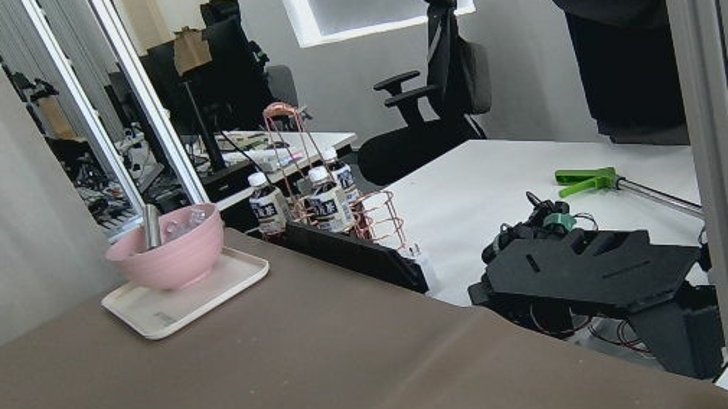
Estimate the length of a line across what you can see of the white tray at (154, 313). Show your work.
True size ≈ 22.9 cm
Opposite edges: (125, 320), (253, 256)
Size in the image = √((253 - 125)² + (320 - 256)²) = 143 px
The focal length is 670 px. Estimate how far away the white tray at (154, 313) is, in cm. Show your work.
Depth = focal length × true size / size in the image = 670 × 22.9 / 143 = 107.3 cm
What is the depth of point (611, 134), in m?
1.42
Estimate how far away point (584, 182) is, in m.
1.23
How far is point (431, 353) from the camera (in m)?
0.73
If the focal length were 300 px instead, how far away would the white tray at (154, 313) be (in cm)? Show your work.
Depth = focal length × true size / size in the image = 300 × 22.9 / 143 = 48.0 cm
